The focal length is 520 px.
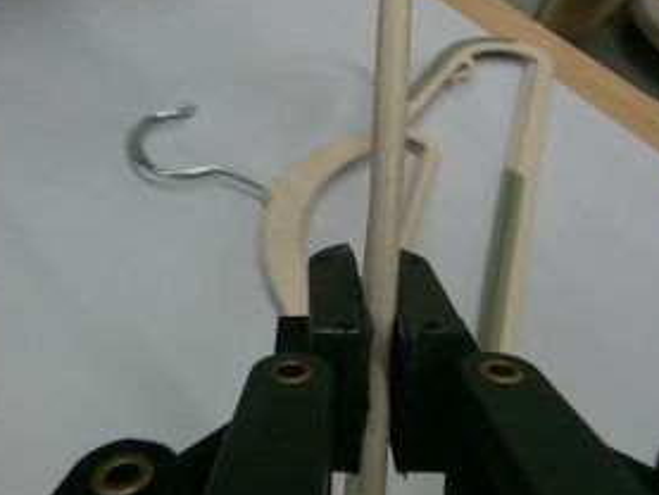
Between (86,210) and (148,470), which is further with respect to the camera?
(86,210)

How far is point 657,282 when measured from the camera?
27.7cm

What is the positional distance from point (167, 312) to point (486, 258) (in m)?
0.158

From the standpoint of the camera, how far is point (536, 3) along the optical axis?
1365 mm

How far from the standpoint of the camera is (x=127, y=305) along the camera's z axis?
0.707ft

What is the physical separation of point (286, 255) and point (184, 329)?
2.29 inches

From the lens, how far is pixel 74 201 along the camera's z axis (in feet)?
0.792

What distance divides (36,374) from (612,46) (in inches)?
74.93

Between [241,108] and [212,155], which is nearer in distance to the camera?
[212,155]

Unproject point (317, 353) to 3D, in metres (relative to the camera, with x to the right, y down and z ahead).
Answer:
(-0.002, 0.016, 0.078)

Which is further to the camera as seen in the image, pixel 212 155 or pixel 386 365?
pixel 212 155

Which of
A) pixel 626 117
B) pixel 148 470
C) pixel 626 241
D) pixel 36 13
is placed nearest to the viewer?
pixel 148 470

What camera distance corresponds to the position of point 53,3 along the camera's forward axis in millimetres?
324

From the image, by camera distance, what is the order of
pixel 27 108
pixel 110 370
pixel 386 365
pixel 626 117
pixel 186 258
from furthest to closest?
pixel 626 117 > pixel 27 108 > pixel 186 258 > pixel 110 370 > pixel 386 365

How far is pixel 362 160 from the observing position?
11.43 inches

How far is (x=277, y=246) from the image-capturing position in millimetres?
245

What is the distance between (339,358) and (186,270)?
16.7 centimetres

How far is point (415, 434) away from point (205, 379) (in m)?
0.142

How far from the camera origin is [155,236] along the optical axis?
0.238 m

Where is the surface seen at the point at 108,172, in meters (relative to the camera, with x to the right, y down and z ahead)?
(-0.110, -0.037, 0.255)

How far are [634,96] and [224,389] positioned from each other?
0.396 meters

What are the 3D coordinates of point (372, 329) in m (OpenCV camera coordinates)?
(0.007, 0.013, 0.084)

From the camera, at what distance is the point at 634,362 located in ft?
0.801
